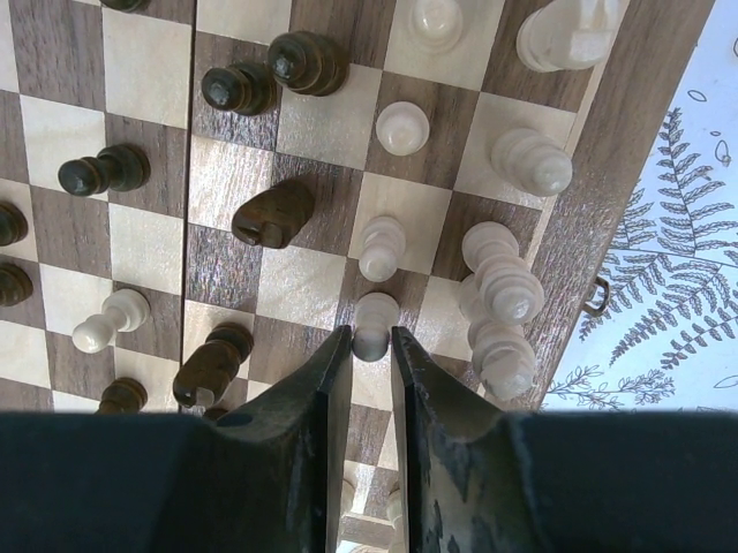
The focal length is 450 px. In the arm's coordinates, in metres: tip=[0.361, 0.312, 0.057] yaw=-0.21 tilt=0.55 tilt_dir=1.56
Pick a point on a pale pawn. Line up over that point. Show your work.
Pale pawn: pixel (127, 310)
Where the gripper would land: (368, 340)
Error right in the image ≈ -0.091 m
Error up in the image ≈ 0.003 m
Image right, in the arm's axes = (cos(yaw), sin(yaw)) = (cos(-0.21), sin(-0.21)) = (0.978, -0.208)
Image up, in the arm's axes = (-sin(yaw), cos(yaw)) = (0.208, 0.978)
Move = error right × image right + error up × image up = -0.091 × (0.978, -0.208) + 0.003 × (0.208, 0.978) = (-0.088, 0.022) m
New position = tip + move = (0.361, 0.312) + (-0.088, 0.022) = (0.273, 0.334) m
Distance to move = √((-0.088)² + 0.022²) = 0.091 m
Already lined up (within 0.02 m)? 0.091 ≥ 0.02, so no
